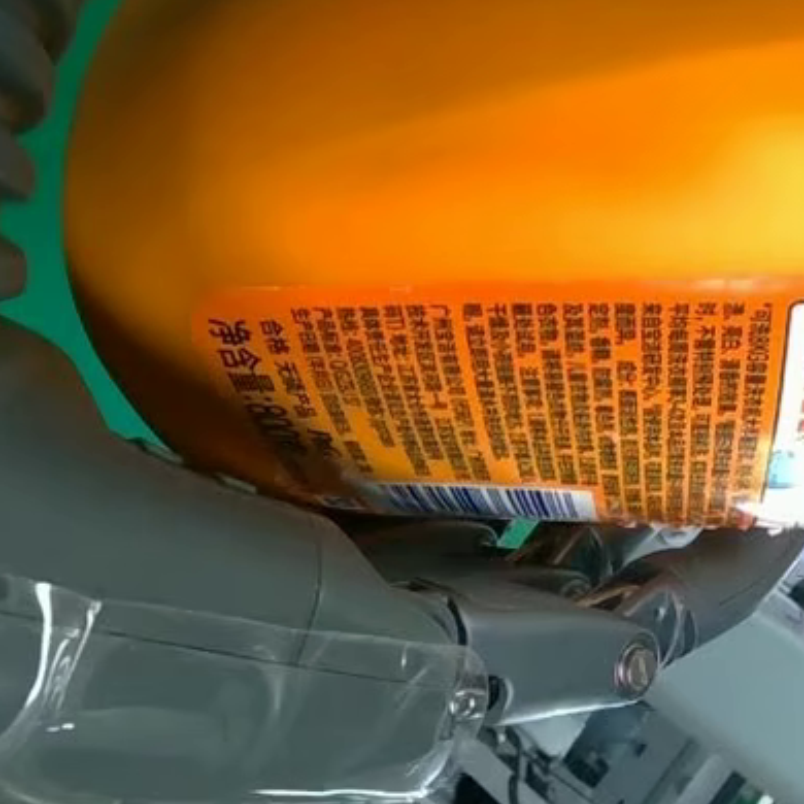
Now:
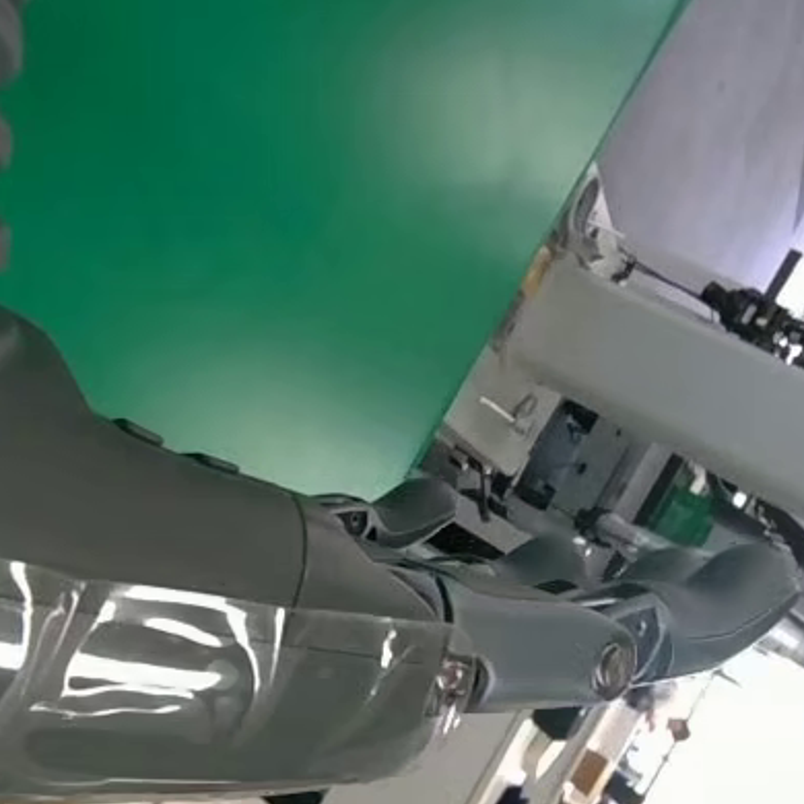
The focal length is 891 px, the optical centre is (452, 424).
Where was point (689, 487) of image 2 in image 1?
[756, 802]
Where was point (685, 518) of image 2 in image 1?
out of view
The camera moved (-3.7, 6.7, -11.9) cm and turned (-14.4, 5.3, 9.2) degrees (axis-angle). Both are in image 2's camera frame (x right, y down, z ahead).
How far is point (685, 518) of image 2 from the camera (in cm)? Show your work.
Same point in image 1: out of view, so can't triangulate
Depth: about 261.4 cm
